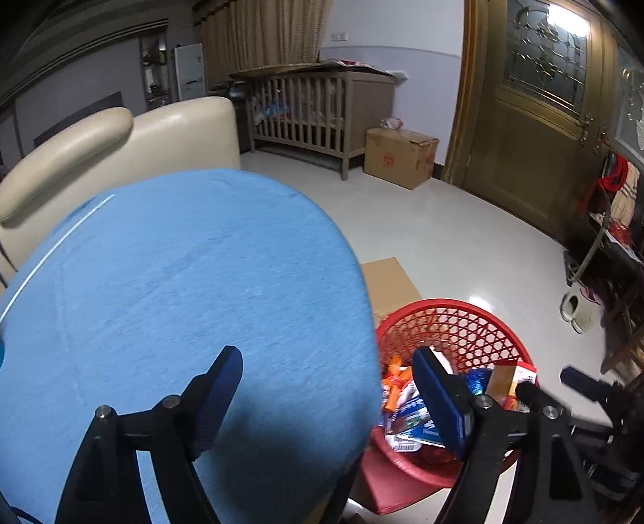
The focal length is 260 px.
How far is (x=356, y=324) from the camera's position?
0.767 ft

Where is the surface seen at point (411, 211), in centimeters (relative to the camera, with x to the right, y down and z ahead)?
(58.2, -33.6, 159.8)

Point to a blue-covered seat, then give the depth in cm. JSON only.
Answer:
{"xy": [179, 287], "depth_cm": 26.8}

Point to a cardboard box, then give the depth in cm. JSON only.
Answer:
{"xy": [399, 157], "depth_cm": 174.4}

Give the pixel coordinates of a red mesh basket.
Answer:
(451,325)

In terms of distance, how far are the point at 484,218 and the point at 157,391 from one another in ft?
6.559

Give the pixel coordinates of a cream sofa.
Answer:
(116, 148)

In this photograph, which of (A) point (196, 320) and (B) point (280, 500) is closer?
(B) point (280, 500)

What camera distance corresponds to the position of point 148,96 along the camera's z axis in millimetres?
2950

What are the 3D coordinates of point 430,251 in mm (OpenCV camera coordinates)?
(582, -60, 1294)

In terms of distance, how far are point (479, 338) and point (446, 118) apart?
2057mm

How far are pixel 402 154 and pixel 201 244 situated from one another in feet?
5.744

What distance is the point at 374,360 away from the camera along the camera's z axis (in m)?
0.207

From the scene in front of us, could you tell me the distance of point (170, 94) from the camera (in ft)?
10.615

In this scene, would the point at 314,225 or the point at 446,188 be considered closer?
the point at 314,225

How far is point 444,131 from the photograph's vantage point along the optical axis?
69.88 inches

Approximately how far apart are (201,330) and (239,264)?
0.097m

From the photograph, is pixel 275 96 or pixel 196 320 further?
pixel 275 96

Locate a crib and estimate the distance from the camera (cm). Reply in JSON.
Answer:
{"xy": [313, 115], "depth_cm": 178.5}

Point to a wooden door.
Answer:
(531,139)

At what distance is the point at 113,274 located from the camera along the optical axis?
0.288 meters

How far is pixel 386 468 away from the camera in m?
0.250

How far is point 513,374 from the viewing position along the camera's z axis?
20.6 centimetres
